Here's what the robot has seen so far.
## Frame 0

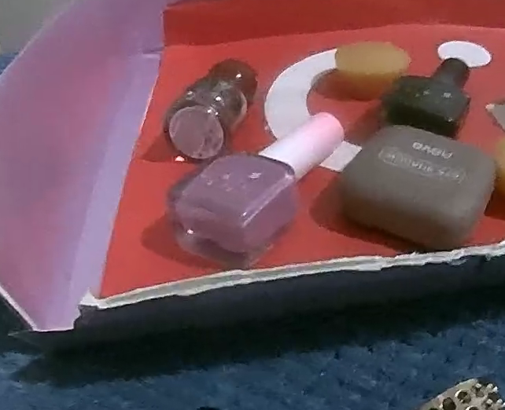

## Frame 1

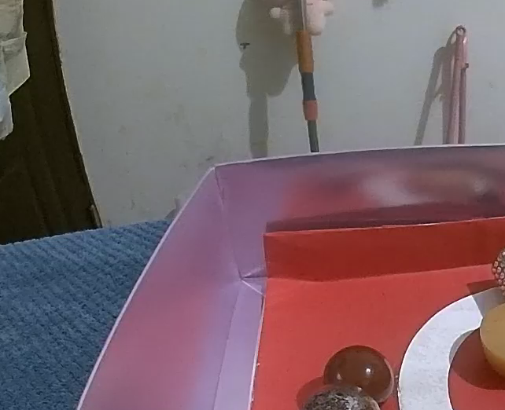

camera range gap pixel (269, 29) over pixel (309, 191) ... 94.4 cm
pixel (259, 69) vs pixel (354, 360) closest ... Pixel (354, 360)
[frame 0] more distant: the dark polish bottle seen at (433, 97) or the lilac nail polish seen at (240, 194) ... The dark polish bottle
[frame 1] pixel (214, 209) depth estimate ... 23.4 cm
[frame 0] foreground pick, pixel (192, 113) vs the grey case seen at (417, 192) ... The grey case seen at (417, 192)
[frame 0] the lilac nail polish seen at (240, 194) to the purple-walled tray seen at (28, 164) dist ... 7.3 cm
